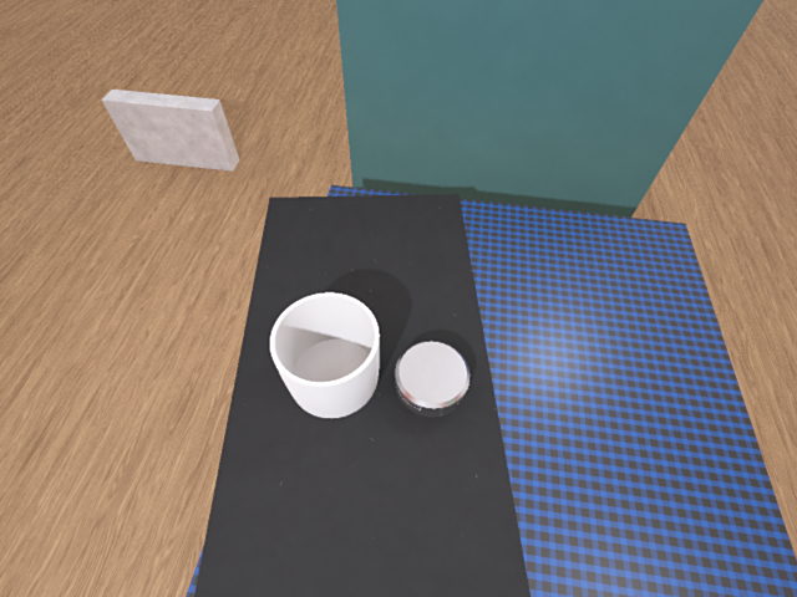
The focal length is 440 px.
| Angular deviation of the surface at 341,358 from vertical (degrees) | 90 |
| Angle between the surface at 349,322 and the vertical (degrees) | 2 |
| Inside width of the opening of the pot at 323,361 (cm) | 10.3 |
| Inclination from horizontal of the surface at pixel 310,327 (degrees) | 88 |
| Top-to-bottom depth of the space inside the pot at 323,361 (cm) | 8.9 |
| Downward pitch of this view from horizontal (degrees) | 54 |
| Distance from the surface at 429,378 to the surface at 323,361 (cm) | 13.5 |
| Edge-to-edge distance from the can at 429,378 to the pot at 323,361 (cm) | 1.9 |
